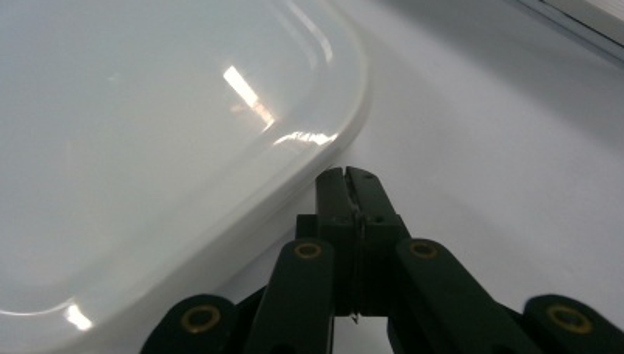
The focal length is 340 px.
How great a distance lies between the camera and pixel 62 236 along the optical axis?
0.495ft

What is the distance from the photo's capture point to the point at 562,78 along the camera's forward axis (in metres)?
0.156

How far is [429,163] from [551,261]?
2.43 inches

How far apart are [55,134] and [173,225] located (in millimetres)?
80

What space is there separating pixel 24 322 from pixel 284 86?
5.89 inches

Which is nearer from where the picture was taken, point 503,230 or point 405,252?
point 405,252

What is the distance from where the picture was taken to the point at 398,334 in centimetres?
7.3

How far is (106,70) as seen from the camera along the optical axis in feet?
0.577

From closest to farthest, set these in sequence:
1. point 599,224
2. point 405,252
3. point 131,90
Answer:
point 405,252 < point 599,224 < point 131,90

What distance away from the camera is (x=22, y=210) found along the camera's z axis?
0.156 m

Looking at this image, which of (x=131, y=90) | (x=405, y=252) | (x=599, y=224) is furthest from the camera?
(x=131, y=90)

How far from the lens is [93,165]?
16.0 cm

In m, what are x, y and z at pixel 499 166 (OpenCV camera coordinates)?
(0.082, -0.004, 0.147)

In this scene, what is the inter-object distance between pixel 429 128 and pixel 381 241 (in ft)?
0.303

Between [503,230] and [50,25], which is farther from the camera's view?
[50,25]

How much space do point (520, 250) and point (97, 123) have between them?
0.202 m

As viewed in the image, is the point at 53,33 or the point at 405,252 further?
the point at 53,33

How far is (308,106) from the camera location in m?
0.162

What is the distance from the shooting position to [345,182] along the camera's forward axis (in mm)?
113

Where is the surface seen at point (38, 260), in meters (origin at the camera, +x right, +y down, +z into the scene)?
(-0.120, 0.036, 0.148)

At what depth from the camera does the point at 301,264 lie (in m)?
0.068

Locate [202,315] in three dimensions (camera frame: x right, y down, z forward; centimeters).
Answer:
(-1.8, 2.3, 5.7)

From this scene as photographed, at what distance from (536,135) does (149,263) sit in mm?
179
